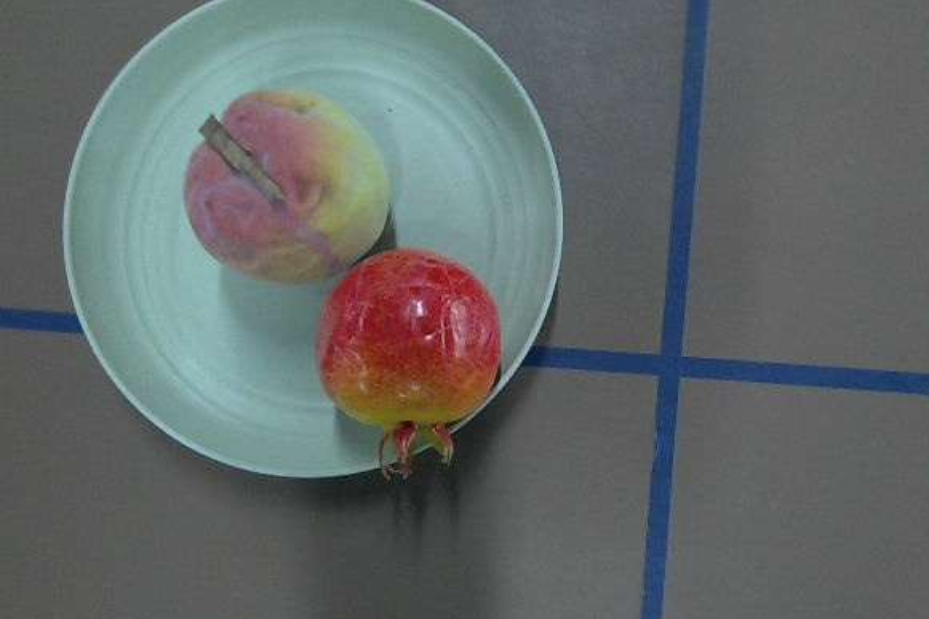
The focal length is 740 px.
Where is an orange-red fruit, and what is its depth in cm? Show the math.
Location: (410, 325)
Edge pixels: (341, 407), (492, 297)
Apparent span = √((492 − 341)² + (407 − 297)²) = 187 px
Actual span ≈ 7.8 cm
Distance from the camera = focal length × actual span / apparent span = 740 × 7.8 / 187 = 30.9 cm
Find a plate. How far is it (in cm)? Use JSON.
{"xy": [203, 346], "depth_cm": 35.8}
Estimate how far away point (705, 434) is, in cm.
35.6
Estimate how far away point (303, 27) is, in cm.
35.4
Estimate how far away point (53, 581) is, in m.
0.367
